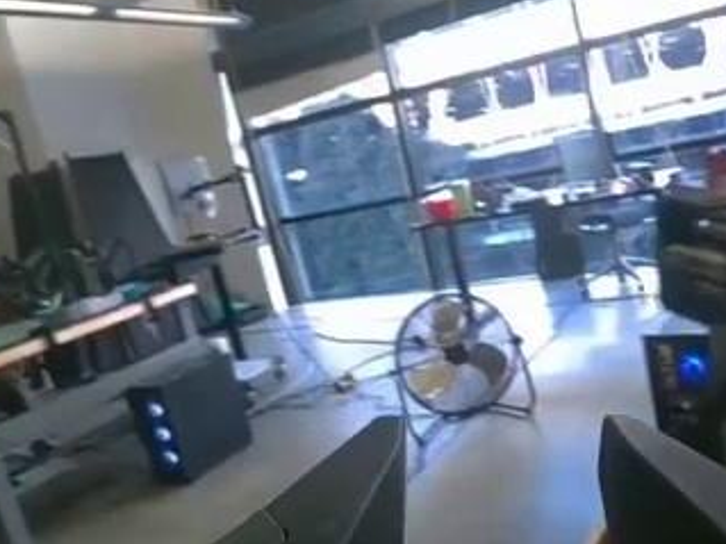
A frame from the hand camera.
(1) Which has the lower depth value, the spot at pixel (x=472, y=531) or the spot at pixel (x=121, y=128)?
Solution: spot at pixel (x=472, y=531)
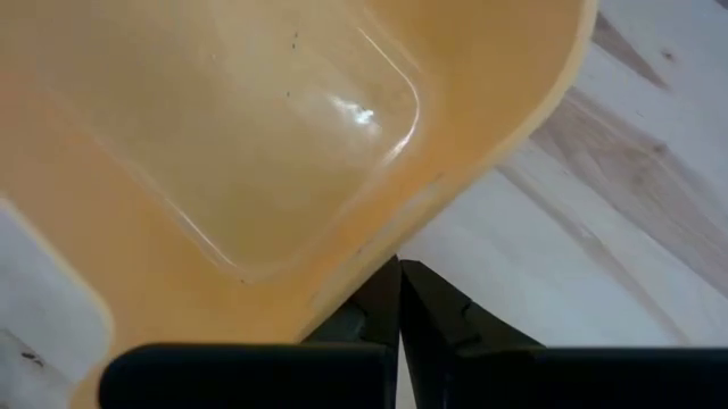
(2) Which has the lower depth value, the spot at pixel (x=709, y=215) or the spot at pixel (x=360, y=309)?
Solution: spot at pixel (x=360, y=309)
